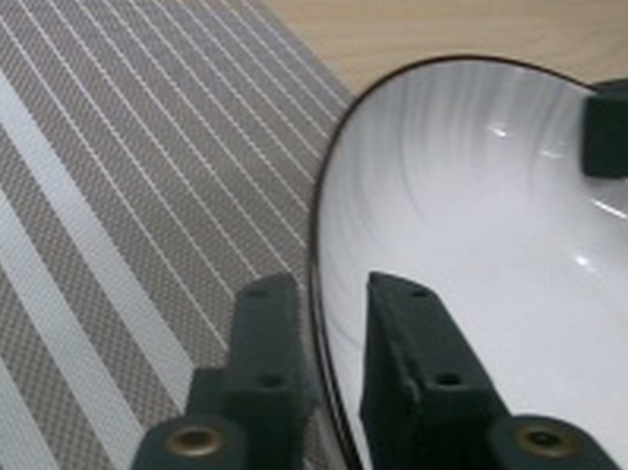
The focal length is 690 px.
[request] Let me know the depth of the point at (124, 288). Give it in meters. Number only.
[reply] 0.195
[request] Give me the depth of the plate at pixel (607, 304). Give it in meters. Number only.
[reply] 0.202
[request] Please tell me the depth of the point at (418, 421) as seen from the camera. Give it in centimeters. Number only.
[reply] 7.4
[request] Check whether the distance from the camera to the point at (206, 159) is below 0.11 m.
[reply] no
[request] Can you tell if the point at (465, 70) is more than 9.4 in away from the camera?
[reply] no
